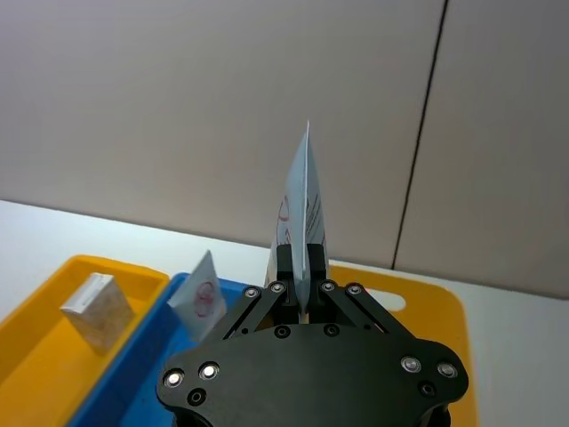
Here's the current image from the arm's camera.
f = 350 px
> From this vantage point, how far off is the point at (391, 111) (cm)? Roughly is fine.
~41 centimeters
> Out of the point at (52, 121) and the point at (513, 147), which is closer in?
the point at (513, 147)
> Tell me how far into the scene the point at (80, 197) sits, measured from the camera. [cm] Roughly is fine.
~72 centimeters
> Which has the larger depth value, the point at (227, 27) or the point at (269, 300)?
the point at (227, 27)
> Kindly provide the distance between the point at (52, 121) and the point at (269, 300). [cm] Roughly is fine.
~64 centimeters
> depth of the point at (351, 210)
[cm] Roughly is fine.
~53 centimeters
